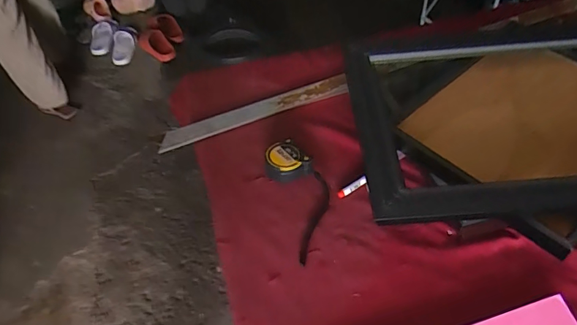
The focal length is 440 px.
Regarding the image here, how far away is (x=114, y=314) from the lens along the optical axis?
136.9cm

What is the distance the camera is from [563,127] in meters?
0.709

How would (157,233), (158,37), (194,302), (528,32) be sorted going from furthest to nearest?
(158,37) > (157,233) > (194,302) > (528,32)

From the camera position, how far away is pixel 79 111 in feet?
6.356

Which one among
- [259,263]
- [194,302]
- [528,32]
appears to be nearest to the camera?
[259,263]

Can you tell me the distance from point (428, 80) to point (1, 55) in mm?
1831

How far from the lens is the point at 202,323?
1.357 m

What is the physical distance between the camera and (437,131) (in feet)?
2.276

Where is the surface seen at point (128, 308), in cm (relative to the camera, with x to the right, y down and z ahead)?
(-49.6, 45.4, 137.9)

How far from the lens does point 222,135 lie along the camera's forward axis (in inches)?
31.34

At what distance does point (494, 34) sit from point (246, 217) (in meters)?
0.677

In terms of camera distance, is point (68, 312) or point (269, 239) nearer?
point (269, 239)

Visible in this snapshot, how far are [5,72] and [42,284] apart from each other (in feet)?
3.206

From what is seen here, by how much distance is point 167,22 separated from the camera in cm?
228.6

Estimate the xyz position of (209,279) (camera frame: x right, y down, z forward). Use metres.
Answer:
(-0.262, 0.385, 1.465)

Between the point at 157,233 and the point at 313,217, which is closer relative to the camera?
the point at 313,217

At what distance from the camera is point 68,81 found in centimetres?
208.9

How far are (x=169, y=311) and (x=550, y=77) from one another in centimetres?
119.8

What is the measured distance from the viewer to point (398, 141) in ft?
2.390

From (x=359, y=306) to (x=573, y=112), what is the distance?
47.6 cm

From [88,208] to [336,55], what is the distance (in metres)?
1.218

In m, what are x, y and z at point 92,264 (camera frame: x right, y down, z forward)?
(-0.662, 0.345, 1.502)

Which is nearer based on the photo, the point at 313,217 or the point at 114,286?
the point at 313,217
